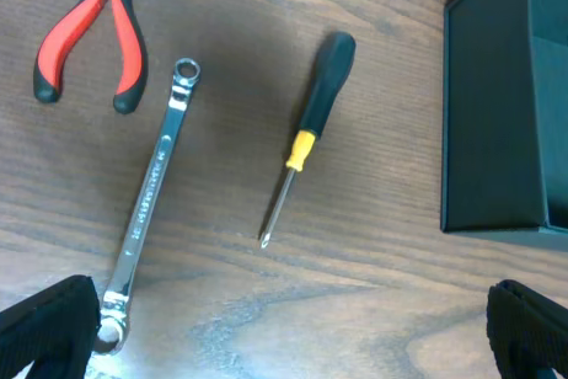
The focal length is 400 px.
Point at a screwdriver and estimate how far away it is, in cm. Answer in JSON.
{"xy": [336, 52], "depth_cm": 26.0}
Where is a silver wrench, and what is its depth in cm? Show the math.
Pixel: (114, 307)
Edges: (104, 353), (187, 58)
Size in the image = √((187 − 104)² + (353 − 58)²) = 306 px
True size ≈ 16.7 cm
Depth = focal length × true size ÷ size in the image = 400 × 16.7 ÷ 306 = 21.8 cm
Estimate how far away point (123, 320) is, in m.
0.204
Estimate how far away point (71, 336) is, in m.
0.085
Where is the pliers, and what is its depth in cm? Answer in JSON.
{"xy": [68, 30], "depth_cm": 22.2}
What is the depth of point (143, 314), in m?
0.211
